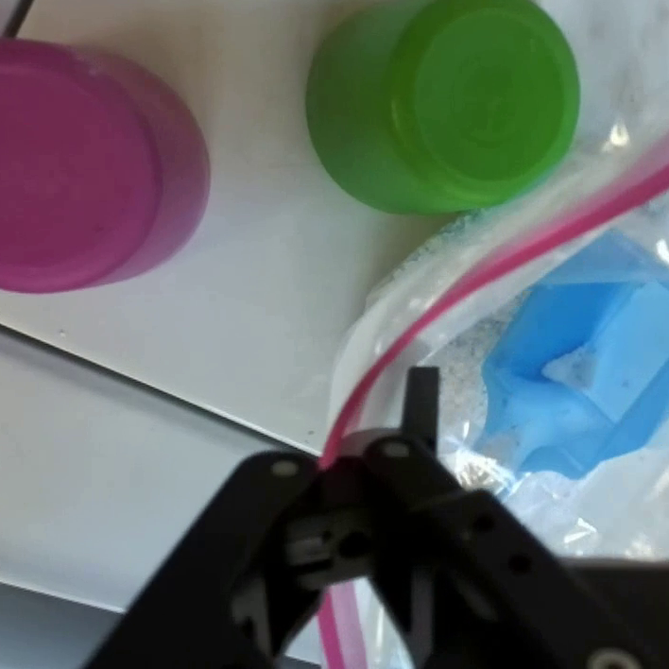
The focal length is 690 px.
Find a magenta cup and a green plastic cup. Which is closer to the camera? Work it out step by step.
Magenta cup: at (47, 157), depth ≈ 15.6 cm
Green plastic cup: at (442, 86), depth ≈ 17.7 cm
Compare the depths: 15.6 < 17.7
Closer to the camera: magenta cup
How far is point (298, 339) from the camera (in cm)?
27.2
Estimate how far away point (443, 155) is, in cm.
18.2
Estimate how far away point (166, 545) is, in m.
0.274
